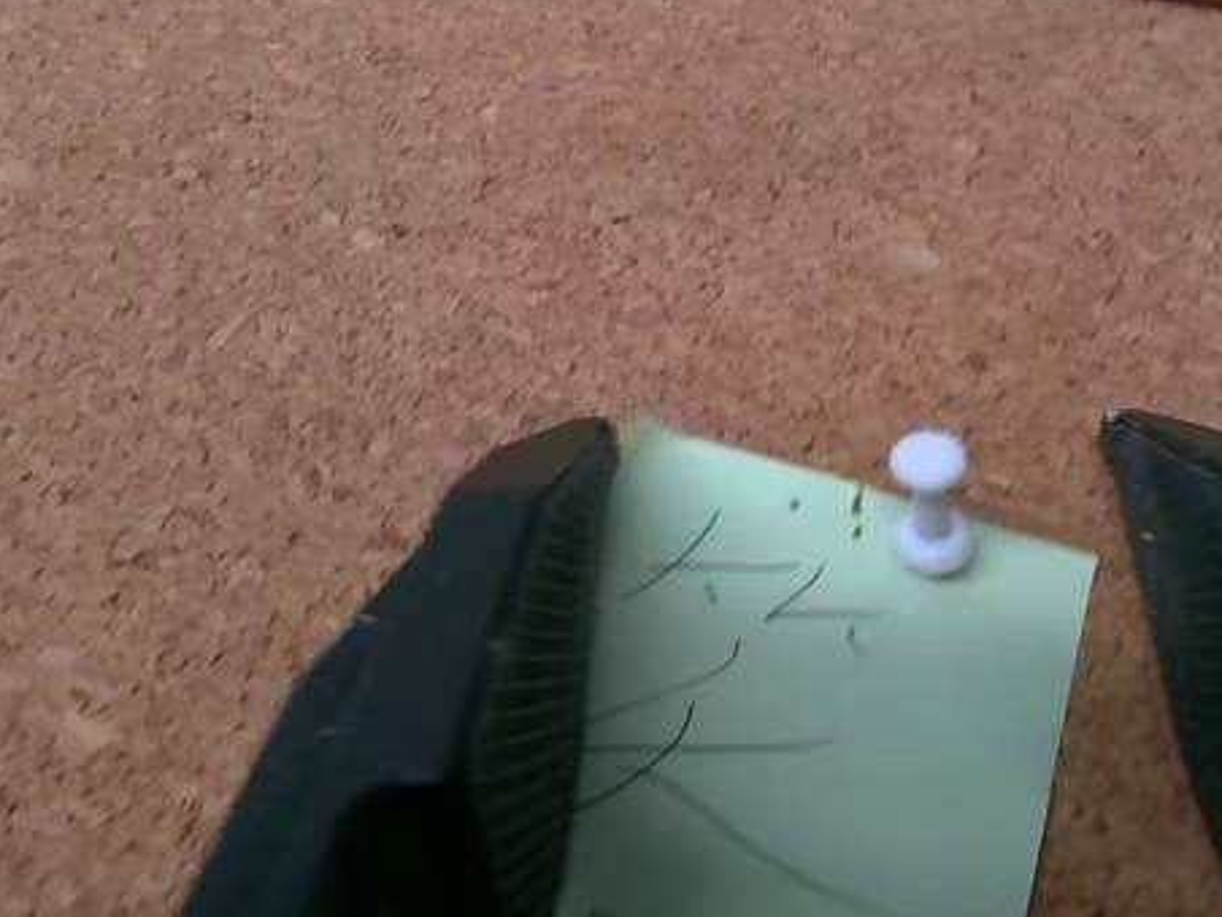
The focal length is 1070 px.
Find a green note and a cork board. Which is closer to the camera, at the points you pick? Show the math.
Green note: pixel (825, 726), depth ~ 9.0 cm
Cork board: pixel (314, 190), depth ~ 13.5 cm
Depths: 9.0 < 13.5
Closer to the camera: green note
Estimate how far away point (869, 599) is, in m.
0.10
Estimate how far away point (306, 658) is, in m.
0.10
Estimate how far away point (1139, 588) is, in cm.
9.8
